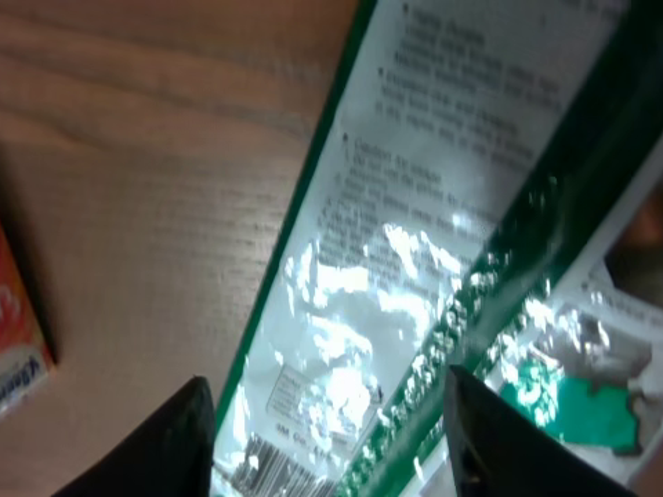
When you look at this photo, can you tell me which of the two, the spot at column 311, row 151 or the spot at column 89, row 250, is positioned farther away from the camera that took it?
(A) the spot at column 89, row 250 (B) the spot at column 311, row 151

A

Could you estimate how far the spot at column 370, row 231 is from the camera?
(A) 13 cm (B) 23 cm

A

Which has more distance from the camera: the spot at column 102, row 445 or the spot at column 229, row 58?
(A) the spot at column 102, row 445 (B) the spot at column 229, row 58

A

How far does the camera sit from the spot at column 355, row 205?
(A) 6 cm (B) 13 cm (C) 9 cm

B

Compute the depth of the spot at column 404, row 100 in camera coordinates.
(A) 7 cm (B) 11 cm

B

